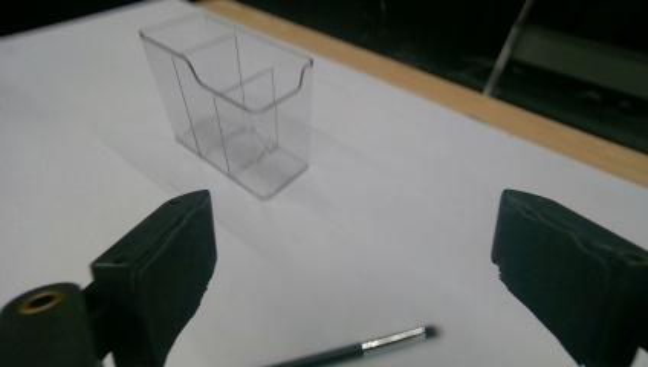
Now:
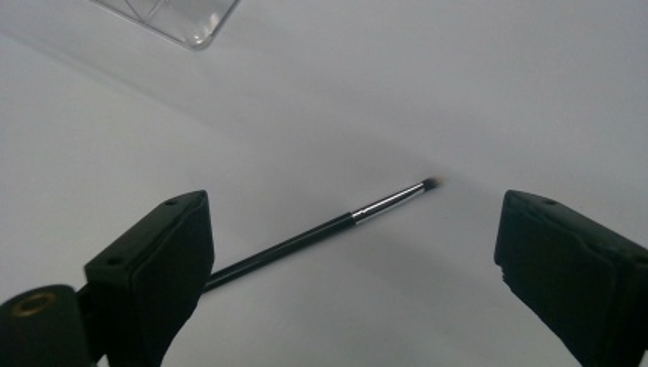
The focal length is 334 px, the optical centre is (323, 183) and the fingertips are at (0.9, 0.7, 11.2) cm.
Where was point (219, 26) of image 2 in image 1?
[282, 187]
